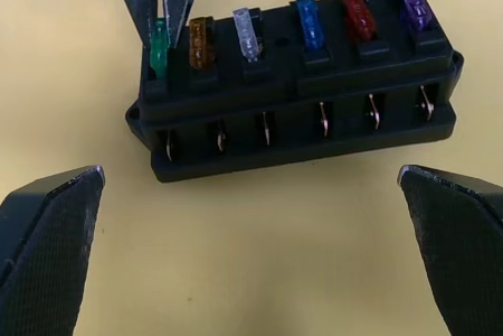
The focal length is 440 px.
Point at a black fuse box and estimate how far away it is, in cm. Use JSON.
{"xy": [366, 85], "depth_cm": 12.9}
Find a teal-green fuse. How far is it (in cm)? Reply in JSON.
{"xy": [160, 37], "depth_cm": 13.0}
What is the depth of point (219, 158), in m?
0.140
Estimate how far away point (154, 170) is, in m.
0.141
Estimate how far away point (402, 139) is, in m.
0.138
